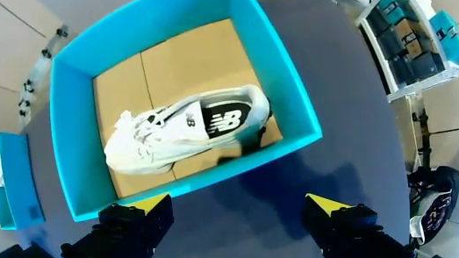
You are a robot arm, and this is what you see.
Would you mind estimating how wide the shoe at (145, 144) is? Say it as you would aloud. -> Seven centimetres.
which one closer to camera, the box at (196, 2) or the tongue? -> The tongue.
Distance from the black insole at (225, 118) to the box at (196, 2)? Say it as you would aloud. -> Twenty-two centimetres.
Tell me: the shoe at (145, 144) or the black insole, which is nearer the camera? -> The shoe.
